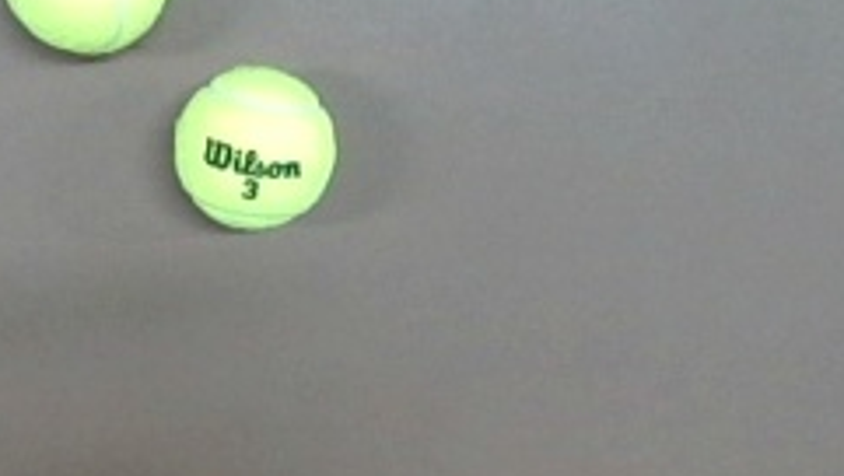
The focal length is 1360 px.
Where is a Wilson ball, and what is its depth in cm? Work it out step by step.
Position in the image: (257, 148)
Edges: (173, 148), (337, 148)
Size in the image = 337 - 173 = 164 px
True size ≈ 6.8 cm
Depth = focal length * true size / size in the image = 1360 * 6.8 / 164 = 56.4 cm
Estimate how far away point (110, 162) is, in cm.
60.9
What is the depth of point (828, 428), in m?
0.637
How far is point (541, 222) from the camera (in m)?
0.615
